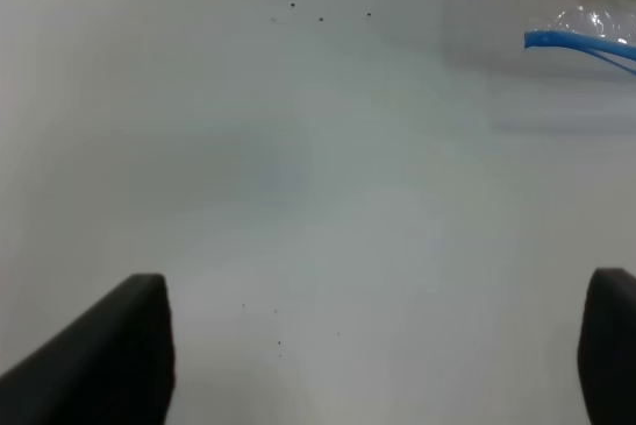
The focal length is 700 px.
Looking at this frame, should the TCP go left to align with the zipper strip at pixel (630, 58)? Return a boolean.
False
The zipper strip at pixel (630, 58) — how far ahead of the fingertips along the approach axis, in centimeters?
Around 29.6 cm
